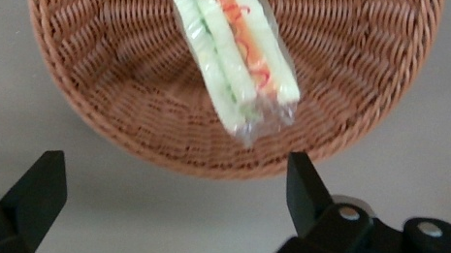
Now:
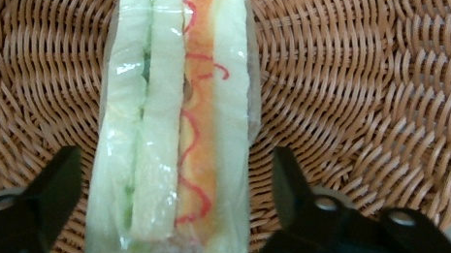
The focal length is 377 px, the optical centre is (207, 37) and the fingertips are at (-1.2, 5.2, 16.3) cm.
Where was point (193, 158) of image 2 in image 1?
[251, 59]
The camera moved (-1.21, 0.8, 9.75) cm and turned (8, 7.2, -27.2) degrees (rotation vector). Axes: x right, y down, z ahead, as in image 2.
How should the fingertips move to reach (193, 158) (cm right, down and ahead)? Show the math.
Same point in image 1: (251, 59)
Lens distortion: small
With the camera's turn undone = (251, 59) rotated by (-8, -7.2, 27.2) degrees = (178, 117)
Shift in y = 117 − 158 = -41 px
Pixels from centre = 117 − 37 = 80 px
Depth = (focal length × move down − pixels from centre × move ahead) / shift = (377 × 0.8 − 80 × 9.75) / (-41) = (301.6 − 780) / (-41) = -478.4 / (-41) = 11.7 cm
Right of the camera = (x − centre x) × depth / focal length = (193 − 207) × 11.7 / 377 = -0.4 cm
Down from the camera = (y − centre y) × depth / focal length = (158 − 37) × 11.7 / 377 = 3.8 cm
From the fingertips = (right, down, depth) − fingertips = (-0.4, 3.8, 11.7) − (-1.2, 5.2, 16.3) = (0.8, -1.4, -4.6) cm
Between the fingers? no
